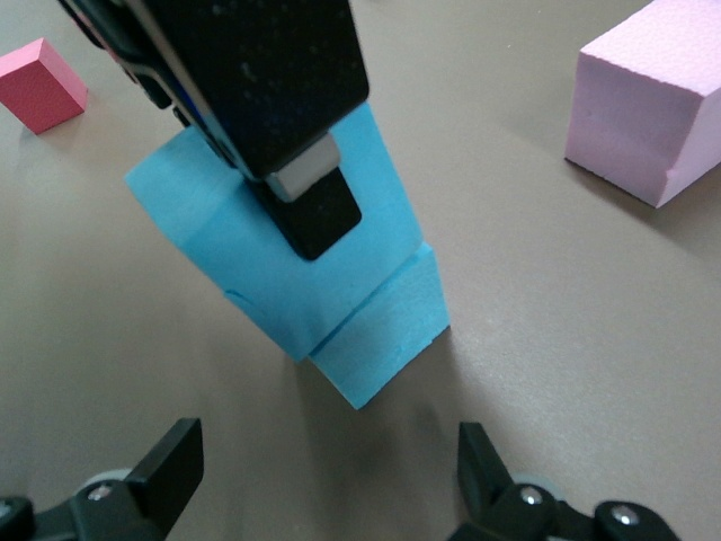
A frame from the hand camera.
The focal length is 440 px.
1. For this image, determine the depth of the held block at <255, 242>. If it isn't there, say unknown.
approx. 11 centimeters
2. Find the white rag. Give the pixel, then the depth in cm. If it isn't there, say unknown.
unknown
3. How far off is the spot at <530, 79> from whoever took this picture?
approx. 30 centimeters
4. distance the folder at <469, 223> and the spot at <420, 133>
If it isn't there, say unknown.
unknown
